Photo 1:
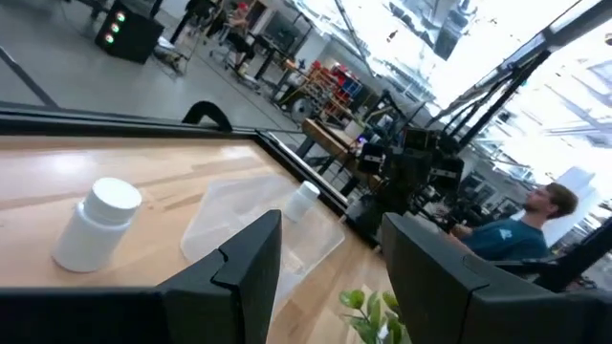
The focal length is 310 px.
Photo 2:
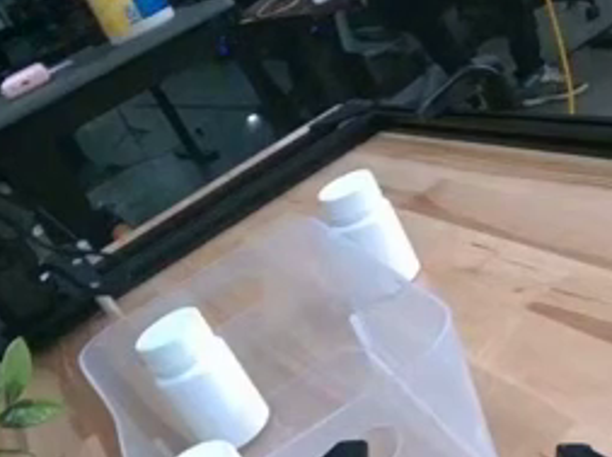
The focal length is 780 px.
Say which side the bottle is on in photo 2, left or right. Left
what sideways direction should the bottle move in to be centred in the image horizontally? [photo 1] Right
